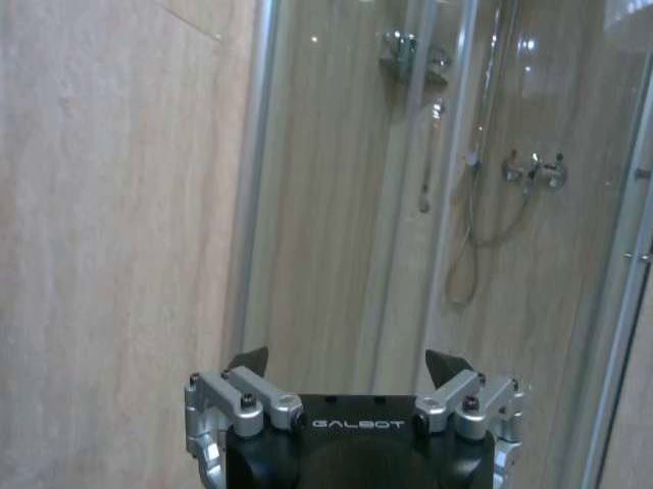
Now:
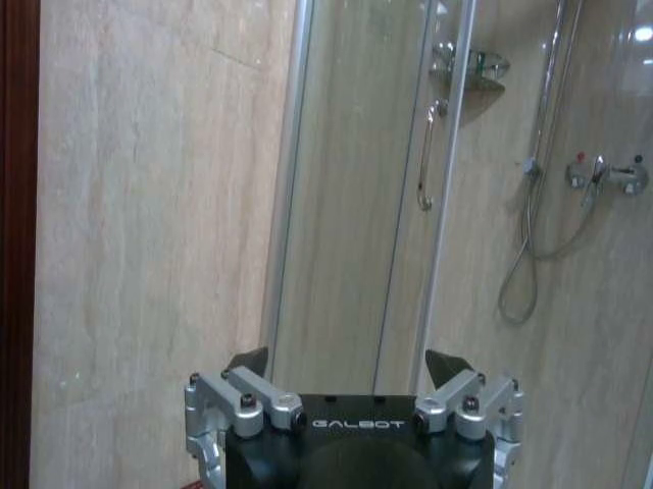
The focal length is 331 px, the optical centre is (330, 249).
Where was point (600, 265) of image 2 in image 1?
[530, 251]
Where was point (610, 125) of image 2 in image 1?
[539, 127]
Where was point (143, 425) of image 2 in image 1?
[81, 488]
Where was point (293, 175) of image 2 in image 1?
[259, 168]
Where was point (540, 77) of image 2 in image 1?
[479, 76]
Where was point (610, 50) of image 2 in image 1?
[538, 59]
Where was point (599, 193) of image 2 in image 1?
[533, 187]
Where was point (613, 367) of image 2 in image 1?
[540, 339]
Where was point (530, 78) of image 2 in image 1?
[470, 77]
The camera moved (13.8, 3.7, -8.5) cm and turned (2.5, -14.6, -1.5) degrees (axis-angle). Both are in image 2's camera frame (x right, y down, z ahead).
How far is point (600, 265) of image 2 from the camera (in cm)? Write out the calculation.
Match in image 1: (530, 251)
Lens distortion: small
Corrected for the turn = (530, 251) rotated by (-2.5, 14.6, 1.5) degrees = (670, 275)
Parallax in x = 670 - 600 = 70 px
Pixels from centre = 670 - 330 = 340 px
Depth = (focal length · move right - pixels from centre · move ahead) / parallax = (331 · 13.8 - 340 · (-8.5)) / 70 = (4567.8 - (-2890)) / 70 = 7457.8 / 70 = 106.5 cm
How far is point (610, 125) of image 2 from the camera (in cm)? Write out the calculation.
Match in image 1: (539, 127)
Lens distortion: small, but non-square pixels can throw off triangulation
Depth ≈ 105.8 cm
